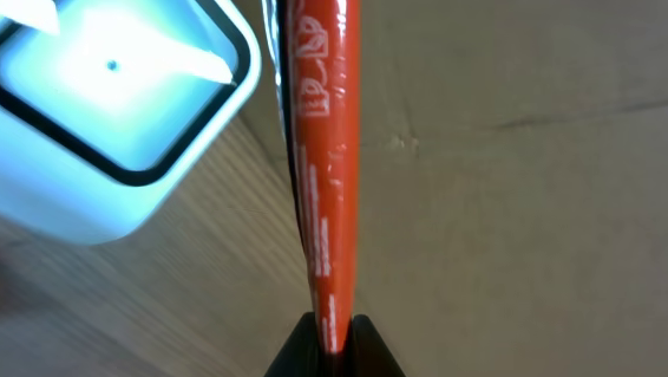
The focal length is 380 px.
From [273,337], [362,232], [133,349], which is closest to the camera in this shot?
[133,349]

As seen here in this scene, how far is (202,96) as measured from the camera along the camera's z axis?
0.168 m

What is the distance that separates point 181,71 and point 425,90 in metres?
0.126

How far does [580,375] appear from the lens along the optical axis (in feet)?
1.042

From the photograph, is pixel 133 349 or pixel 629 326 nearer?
pixel 133 349

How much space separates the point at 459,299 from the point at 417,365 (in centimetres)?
17.9

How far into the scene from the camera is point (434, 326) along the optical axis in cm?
37.9

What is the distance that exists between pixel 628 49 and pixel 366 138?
0.474 ft

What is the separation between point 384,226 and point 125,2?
0.746 ft

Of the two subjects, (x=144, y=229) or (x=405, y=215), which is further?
(x=405, y=215)

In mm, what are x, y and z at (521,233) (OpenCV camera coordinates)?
(122, 29, 247)

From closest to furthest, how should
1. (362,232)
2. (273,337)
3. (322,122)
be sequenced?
(322,122) → (273,337) → (362,232)

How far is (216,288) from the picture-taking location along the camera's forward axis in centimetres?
25.8

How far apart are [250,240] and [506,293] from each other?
0.658 feet

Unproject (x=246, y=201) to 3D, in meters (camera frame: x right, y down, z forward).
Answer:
(-0.064, 0.010, 0.281)

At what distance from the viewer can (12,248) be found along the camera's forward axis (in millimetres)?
178

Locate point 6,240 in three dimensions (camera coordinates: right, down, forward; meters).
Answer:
(-0.150, 0.024, 0.176)

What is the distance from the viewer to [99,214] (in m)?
0.157

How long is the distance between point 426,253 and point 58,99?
25.7cm

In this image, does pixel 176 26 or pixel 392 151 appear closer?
pixel 176 26

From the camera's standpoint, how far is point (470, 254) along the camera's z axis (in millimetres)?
283

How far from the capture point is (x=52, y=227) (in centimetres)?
16.5

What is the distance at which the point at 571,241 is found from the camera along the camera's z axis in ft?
0.759
